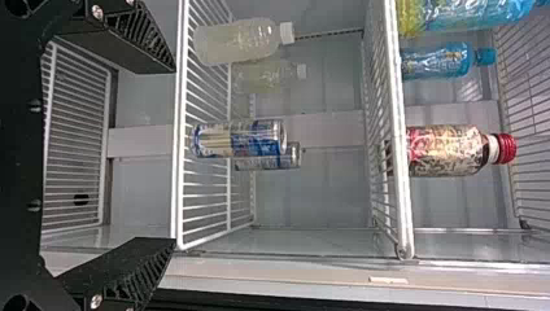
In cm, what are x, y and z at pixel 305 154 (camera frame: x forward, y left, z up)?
(70.2, -6.5, -0.2)

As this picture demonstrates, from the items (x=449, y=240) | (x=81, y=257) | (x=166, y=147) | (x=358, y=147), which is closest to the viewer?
(x=81, y=257)

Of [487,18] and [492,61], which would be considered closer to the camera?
[487,18]

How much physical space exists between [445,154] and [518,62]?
16.13 inches

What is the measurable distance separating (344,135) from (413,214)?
9.30 inches

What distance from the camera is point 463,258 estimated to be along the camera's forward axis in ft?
1.084

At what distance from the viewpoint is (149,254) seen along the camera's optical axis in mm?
162

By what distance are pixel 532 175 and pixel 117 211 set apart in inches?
38.89

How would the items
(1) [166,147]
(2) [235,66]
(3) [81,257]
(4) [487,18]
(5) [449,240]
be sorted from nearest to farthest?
(4) [487,18]
(3) [81,257]
(5) [449,240]
(2) [235,66]
(1) [166,147]

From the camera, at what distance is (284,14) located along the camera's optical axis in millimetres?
611

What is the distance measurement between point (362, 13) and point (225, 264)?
57.0 centimetres

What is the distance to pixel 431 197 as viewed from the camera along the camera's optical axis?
63.1cm

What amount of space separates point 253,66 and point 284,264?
39.4cm

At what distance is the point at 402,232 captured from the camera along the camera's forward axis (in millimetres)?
301

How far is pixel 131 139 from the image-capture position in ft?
2.612

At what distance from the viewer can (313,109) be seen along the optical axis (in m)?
0.713

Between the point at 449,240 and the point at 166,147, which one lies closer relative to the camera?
the point at 449,240

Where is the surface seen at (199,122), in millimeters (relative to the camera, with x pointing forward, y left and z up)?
(443, 126, 50)

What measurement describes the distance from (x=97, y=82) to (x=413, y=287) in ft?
2.986

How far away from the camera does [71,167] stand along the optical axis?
2.360 ft

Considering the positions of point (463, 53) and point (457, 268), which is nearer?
point (457, 268)

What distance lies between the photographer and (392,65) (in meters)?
0.325

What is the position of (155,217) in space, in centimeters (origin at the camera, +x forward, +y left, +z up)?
(76.1, 33.7, -17.1)
